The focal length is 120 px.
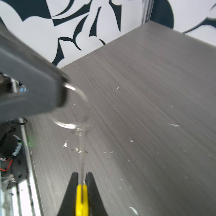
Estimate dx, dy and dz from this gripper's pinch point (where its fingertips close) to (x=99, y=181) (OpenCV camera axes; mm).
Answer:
(-1, 109, 189)

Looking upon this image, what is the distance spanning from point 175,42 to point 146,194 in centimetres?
53.6

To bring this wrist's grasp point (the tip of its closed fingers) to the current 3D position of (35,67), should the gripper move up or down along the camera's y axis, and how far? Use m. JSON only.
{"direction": "up", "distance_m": 0.067}

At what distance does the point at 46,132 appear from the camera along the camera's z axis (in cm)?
34.5

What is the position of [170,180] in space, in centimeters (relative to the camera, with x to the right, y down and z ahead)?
(12.6, 14.4, 28.9)

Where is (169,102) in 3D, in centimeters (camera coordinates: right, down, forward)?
(16.9, -1.5, 40.0)

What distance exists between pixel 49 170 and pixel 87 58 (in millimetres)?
444

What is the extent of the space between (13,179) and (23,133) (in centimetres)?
12.4

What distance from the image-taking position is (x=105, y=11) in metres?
0.561

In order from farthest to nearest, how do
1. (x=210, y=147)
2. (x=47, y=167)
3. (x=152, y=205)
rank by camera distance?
(x=210, y=147), (x=47, y=167), (x=152, y=205)

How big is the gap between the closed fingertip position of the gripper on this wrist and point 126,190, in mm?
224

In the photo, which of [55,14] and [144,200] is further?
[55,14]

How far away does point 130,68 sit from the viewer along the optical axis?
487 millimetres

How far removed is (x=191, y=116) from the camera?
374 mm

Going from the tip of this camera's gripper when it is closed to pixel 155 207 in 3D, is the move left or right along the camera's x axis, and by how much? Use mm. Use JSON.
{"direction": "right", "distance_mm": 110}

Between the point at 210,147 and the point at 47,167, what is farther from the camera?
the point at 210,147

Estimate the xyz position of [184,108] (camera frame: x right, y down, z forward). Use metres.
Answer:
(0.201, 0.002, 0.388)

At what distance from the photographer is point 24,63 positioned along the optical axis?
0.042m

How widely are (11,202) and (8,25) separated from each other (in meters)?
0.514

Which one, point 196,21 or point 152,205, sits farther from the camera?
point 196,21

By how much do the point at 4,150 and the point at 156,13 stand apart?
2.727 ft

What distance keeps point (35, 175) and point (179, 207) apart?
321mm

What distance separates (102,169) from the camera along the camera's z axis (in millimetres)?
294

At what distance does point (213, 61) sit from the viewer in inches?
19.16

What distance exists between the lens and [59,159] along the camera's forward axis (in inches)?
11.94

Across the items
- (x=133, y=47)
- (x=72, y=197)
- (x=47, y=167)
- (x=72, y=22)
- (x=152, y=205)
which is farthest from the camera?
(x=133, y=47)

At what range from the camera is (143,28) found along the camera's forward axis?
639 mm
